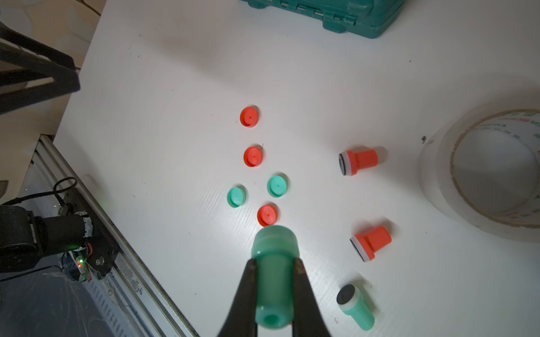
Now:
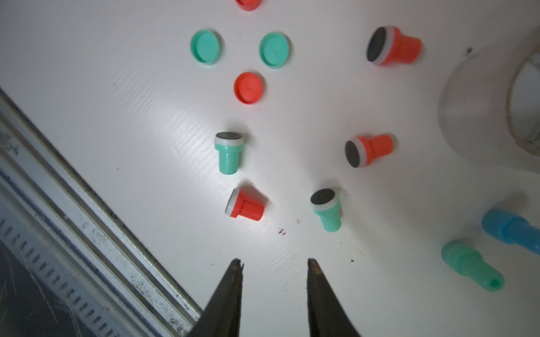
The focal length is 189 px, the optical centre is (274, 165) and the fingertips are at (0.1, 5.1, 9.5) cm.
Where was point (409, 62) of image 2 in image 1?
[373, 165]
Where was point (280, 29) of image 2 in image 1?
[279, 171]
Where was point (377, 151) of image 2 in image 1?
[375, 245]
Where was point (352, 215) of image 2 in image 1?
[385, 307]
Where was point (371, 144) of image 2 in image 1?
[367, 240]
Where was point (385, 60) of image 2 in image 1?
[352, 171]
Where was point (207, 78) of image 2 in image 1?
[241, 215]
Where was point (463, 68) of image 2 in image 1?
[424, 153]
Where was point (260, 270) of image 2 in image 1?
out of view
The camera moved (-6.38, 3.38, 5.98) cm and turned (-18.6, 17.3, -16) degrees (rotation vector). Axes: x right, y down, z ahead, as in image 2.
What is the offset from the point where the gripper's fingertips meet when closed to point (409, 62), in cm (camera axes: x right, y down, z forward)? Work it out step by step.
In image 1: (373, 165)
Lens distortion: small
Without the rotation = (373, 165) rotated by (18.6, -17.3, 16) degrees = (315, 124)
Disparity in x = 315 - 409 = -94 px
Pixels from centre = 315 - 274 = 41 px
Depth = (focal length * move right - pixels from centre * move ahead) / disparity = (189 * (-6.38) - 41 * 5.98) / (-94) = (-1205.82 - 245.18) / (-94) = -1451 / (-94) = 15.4 cm
Right of the camera ≈ 10.9 cm
Down from the camera ≈ -7.8 cm
Offset = (right, down, depth) - fingertips = (10.9, -7.8, 15.4) - (0.1, 5.1, 9.5) = (10.8, -12.9, 5.9) cm
If I closed now, would that point be between the fingertips? no
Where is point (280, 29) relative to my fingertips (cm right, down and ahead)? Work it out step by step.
In image 1: (279, 171)
Lens distortion: small, but non-square pixels can throw off triangulation
Depth by eye ≈ 17.0 cm
Right of the camera ≈ 0.6 cm
Down from the camera ≈ -11.4 cm
Offset = (right, down, depth) - fingertips = (0.6, -11.4, 17.0) - (0.1, 5.1, 9.5) = (0.5, -16.5, 7.5) cm
If I closed now, would that point be between the fingertips? no
